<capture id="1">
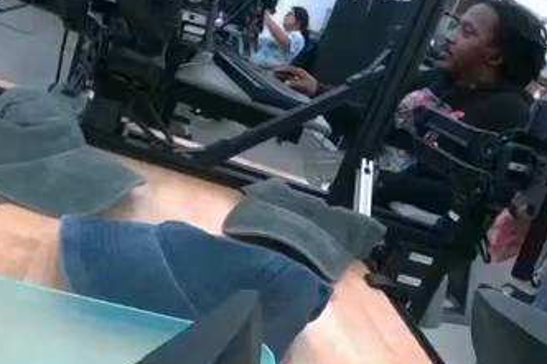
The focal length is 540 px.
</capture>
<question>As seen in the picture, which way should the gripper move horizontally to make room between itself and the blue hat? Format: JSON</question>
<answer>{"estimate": "right"}</answer>
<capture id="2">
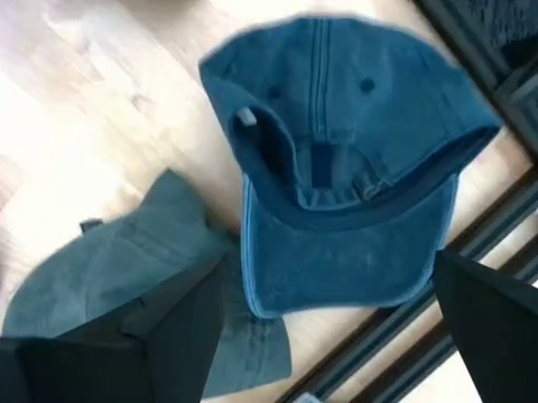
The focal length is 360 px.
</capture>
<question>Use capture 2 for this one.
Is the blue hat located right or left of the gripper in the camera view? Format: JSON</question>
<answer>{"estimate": "right"}</answer>
